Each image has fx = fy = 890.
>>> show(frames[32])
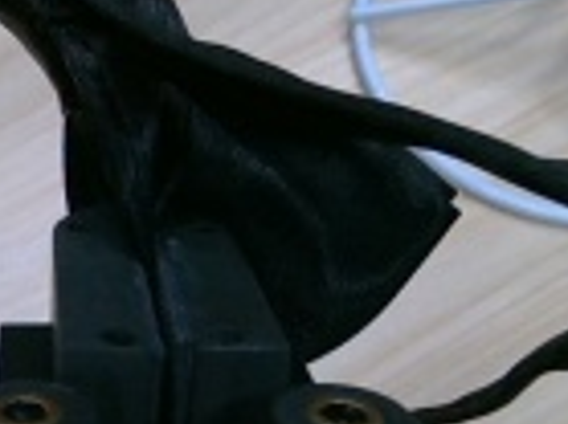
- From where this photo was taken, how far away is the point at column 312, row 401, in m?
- Approximately 0.082m.
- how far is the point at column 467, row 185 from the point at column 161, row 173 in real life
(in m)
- 0.186m
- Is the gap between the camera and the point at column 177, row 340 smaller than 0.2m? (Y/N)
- Y
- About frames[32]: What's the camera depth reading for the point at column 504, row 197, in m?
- It's 0.289m away.
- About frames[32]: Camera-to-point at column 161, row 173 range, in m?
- Roughly 0.118m from the viewpoint.
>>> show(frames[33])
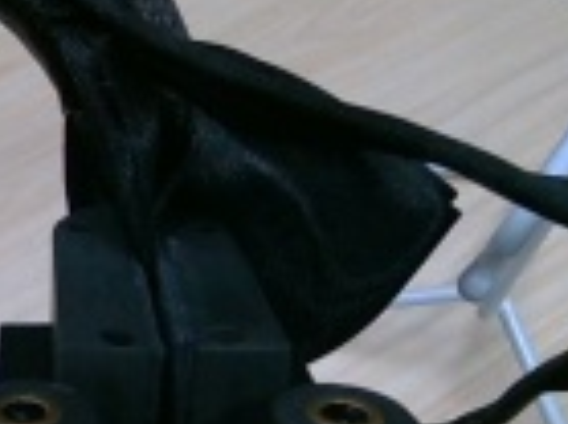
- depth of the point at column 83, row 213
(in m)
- Around 0.117m.
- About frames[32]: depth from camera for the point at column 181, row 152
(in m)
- It's roughly 0.118m from the lens.
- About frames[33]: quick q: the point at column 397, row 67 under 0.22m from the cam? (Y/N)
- N
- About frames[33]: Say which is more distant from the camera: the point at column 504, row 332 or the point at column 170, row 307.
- The point at column 504, row 332 is farther.
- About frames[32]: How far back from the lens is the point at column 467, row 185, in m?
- Looks like 0.290m.
